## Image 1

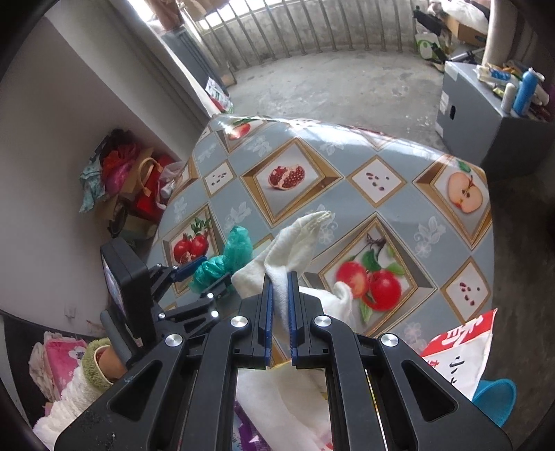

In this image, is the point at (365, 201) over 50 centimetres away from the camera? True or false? False
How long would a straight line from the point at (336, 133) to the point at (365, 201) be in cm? 15 centimetres
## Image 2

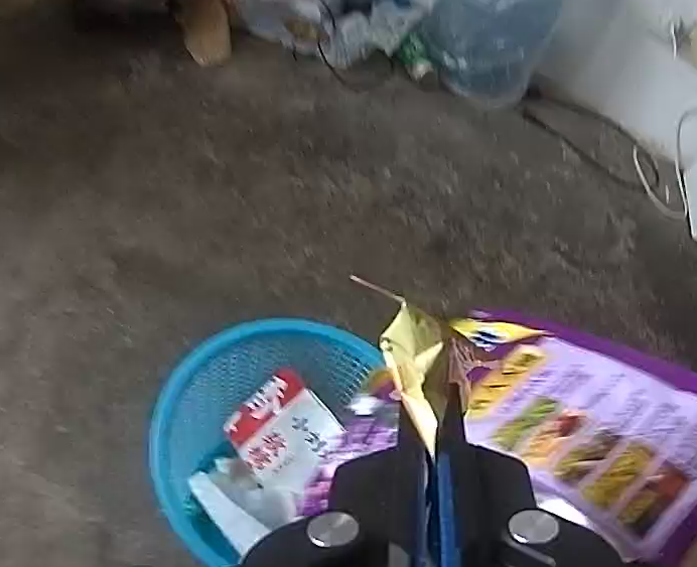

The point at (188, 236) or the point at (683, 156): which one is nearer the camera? The point at (188, 236)
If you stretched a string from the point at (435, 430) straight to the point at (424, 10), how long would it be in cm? 131 centimetres
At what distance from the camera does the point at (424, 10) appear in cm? 126 centimetres
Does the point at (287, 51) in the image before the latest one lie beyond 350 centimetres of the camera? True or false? False
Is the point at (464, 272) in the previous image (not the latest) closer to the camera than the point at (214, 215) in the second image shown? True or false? True
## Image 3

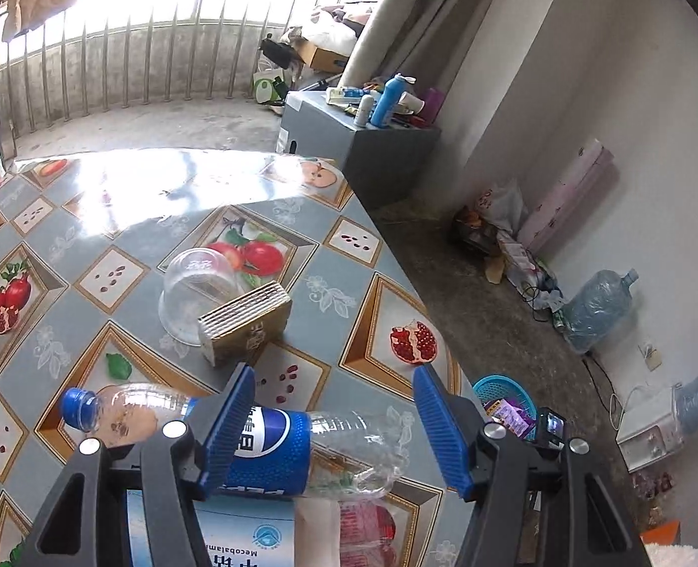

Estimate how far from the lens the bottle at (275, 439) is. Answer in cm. 16 centimetres
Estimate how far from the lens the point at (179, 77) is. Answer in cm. 146 centimetres
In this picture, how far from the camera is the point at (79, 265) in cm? 24 centimetres
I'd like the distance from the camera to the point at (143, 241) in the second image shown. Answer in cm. 79 centimetres
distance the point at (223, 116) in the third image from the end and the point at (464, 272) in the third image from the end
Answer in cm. 62 centimetres
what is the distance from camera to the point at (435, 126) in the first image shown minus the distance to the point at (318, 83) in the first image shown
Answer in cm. -43 centimetres
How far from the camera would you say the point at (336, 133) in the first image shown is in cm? 35 centimetres
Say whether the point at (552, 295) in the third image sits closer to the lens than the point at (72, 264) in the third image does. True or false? False
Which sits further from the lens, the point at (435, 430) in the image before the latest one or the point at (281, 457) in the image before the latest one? The point at (281, 457) in the image before the latest one
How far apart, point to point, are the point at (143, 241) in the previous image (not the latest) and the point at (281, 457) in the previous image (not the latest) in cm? 37 centimetres
